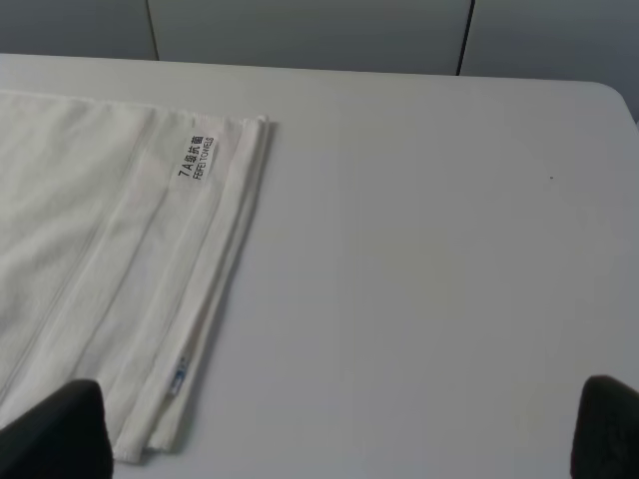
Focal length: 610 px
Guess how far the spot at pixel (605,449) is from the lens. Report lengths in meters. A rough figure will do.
Its depth is about 0.12 meters.
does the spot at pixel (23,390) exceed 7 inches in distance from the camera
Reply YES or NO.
YES
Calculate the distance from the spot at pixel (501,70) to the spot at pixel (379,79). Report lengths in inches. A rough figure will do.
approx 8 inches
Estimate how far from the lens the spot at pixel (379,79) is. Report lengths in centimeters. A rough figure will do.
Maybe 64 centimeters.
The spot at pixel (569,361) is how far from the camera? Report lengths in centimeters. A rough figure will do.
42 centimeters from the camera.
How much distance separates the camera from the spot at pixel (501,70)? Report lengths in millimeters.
I'd estimate 760 millimeters.
